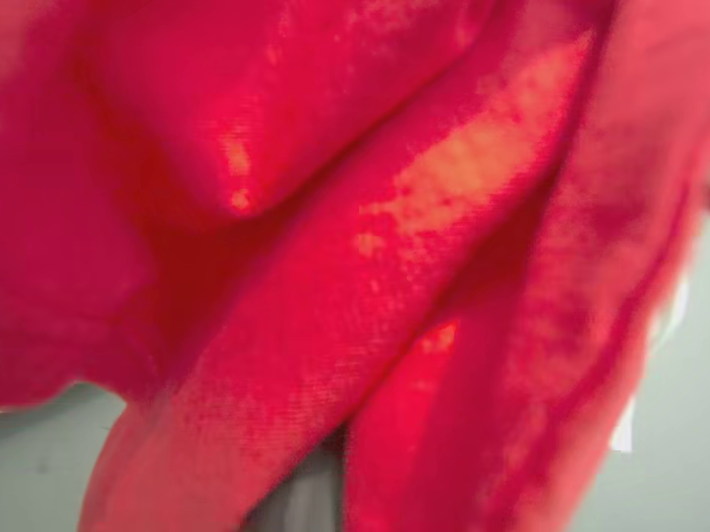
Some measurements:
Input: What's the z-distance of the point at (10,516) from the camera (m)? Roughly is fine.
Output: around 0.47m
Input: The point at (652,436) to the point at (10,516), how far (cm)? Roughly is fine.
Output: around 89cm
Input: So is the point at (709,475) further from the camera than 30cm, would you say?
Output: yep
